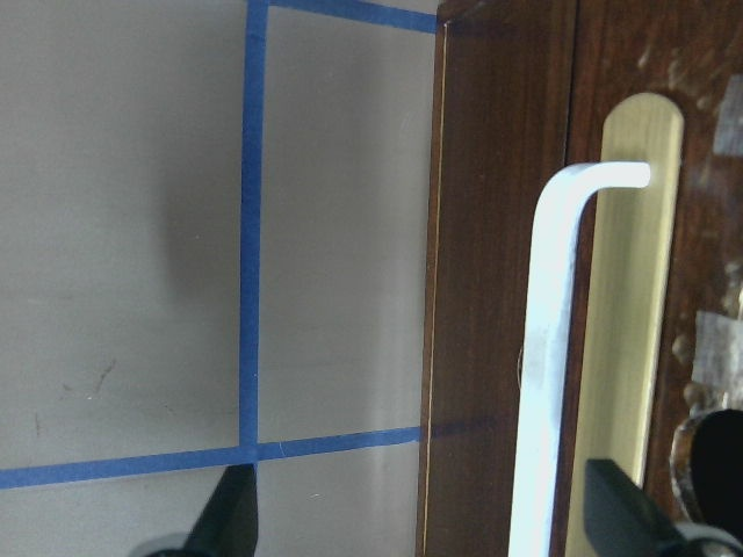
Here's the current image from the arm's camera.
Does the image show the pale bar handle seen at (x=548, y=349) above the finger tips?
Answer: yes
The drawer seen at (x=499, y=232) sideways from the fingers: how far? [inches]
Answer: right: 1.7
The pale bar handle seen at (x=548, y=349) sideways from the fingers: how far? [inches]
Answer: right: 1.6
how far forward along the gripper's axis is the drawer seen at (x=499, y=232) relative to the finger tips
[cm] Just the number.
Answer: 9.6
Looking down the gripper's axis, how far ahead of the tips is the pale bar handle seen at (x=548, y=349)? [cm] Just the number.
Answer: 0.6
